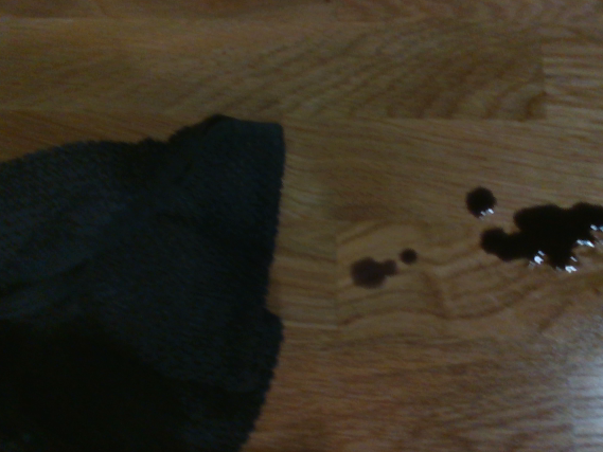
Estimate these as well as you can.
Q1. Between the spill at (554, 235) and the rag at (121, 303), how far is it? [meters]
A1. Approximately 0.192 meters.

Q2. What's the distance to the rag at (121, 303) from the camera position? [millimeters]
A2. 270 millimeters from the camera.

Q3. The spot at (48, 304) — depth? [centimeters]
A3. The spot at (48, 304) sits about 27.2 centimeters away.

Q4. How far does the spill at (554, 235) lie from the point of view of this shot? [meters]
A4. Roughly 0.290 meters.

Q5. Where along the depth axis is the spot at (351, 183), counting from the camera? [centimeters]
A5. It's about 30.1 centimeters away.

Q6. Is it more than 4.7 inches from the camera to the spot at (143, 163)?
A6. yes

